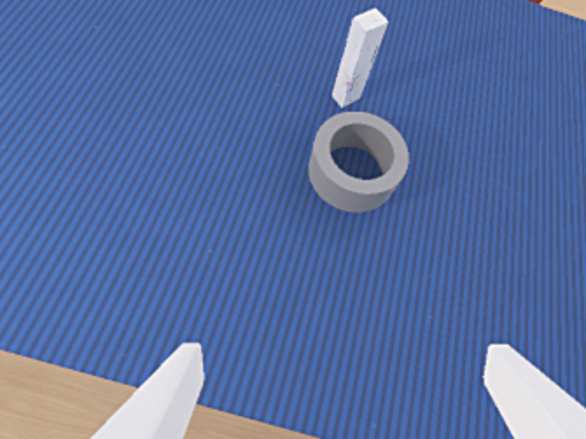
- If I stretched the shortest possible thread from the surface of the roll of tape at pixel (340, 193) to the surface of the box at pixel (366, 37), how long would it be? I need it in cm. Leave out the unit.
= 4.4
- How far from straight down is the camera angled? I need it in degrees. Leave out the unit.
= 25
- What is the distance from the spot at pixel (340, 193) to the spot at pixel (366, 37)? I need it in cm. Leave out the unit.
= 17.1
